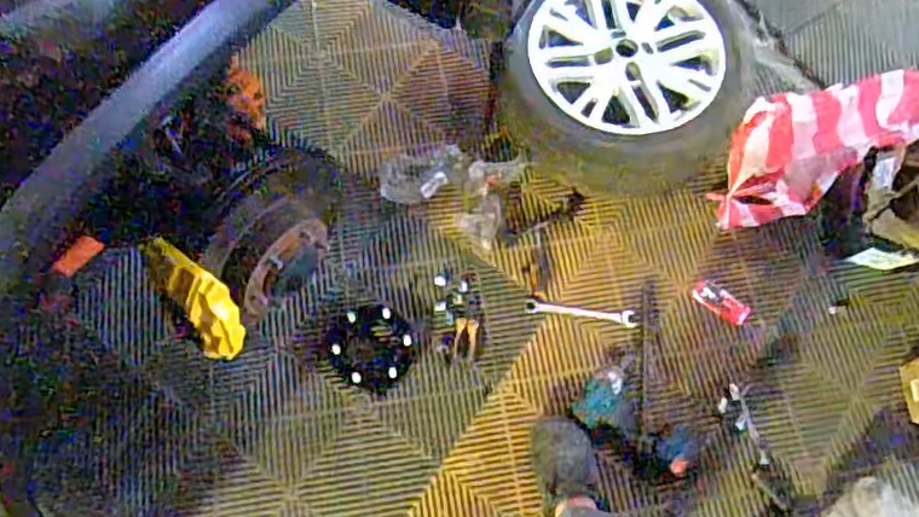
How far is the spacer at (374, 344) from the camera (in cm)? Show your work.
Edges: (323, 348), (416, 348)
Physical size ~ 18.5 cm
Size in pixels = 416 - 323 = 93 px
Focal length ~ 720 px
Depth = focal length * physical size / size in pixels = 720 * 18.5 / 93 = 143.2 cm
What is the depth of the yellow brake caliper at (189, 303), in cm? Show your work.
Edges: (154, 237), (238, 355)
Physical size ~ 21.3 cm
Size in pixels = sqrt((238 - 154)**2 + (355 - 237)**2) = 145 px
Depth = focal length * physical size / size in pixels = 720 * 21.3 / 145 = 105.8 cm
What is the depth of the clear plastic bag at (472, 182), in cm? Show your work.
Edges: (378, 168), (503, 221)
Physical size ~ 28.8 cm
Size in pixels = sqrt((503 - 378)**2 + (221 - 168)**2) = 136 px
Depth = focal length * physical size / size in pixels = 720 * 28.8 / 136 = 152.5 cm
